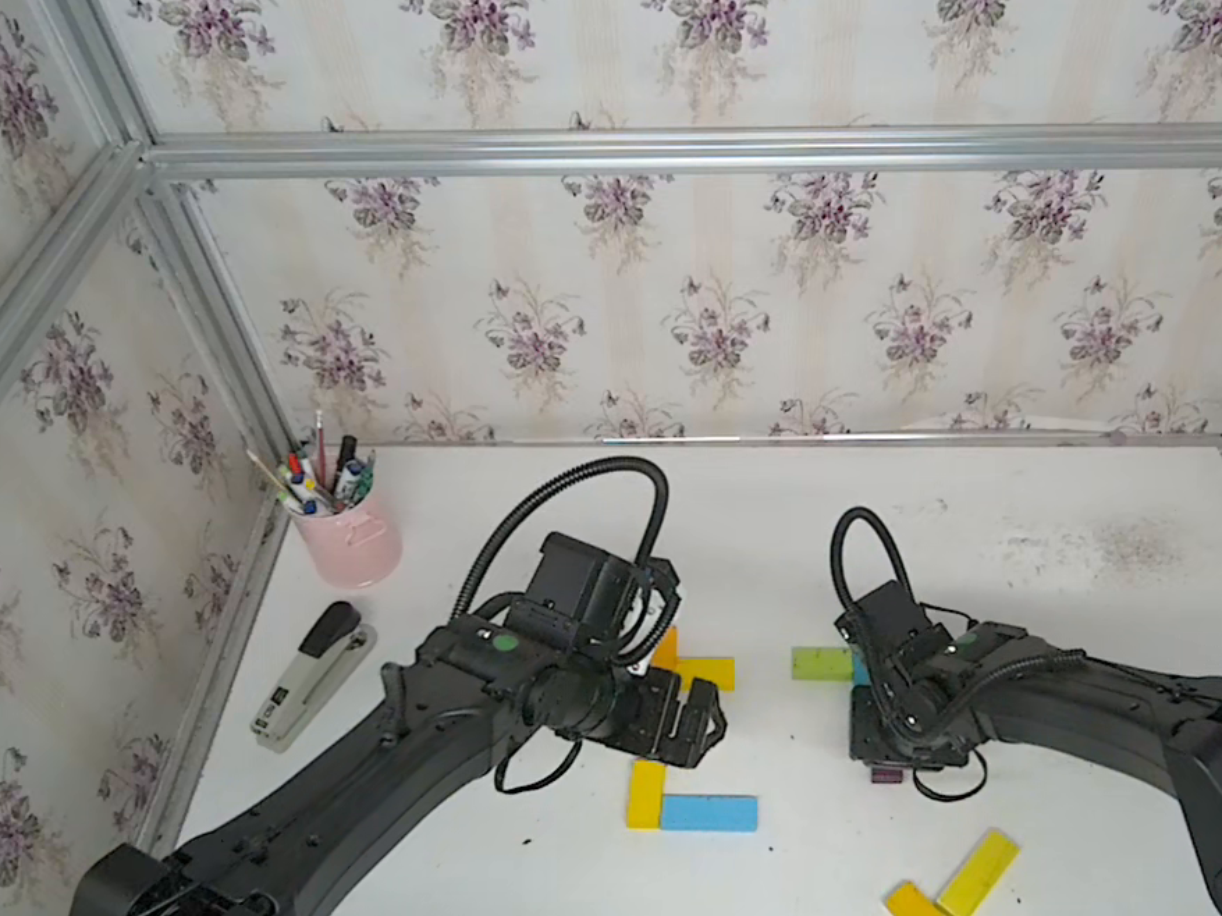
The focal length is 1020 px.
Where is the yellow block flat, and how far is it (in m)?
(645, 780), 0.958 m
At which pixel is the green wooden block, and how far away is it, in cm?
(809, 663), 102.2 cm
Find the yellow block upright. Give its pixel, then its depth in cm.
(723, 671), 103.9 cm
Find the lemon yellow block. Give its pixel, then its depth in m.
(974, 886), 0.883 m
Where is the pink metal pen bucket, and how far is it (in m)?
(361, 546), 1.048 m
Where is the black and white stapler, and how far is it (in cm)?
(329, 654), 99.3 cm
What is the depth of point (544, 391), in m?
1.223
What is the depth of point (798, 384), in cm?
122.8
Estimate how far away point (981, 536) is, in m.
1.154
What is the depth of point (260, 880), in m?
0.445
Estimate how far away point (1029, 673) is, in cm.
65.0
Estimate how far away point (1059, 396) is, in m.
1.257
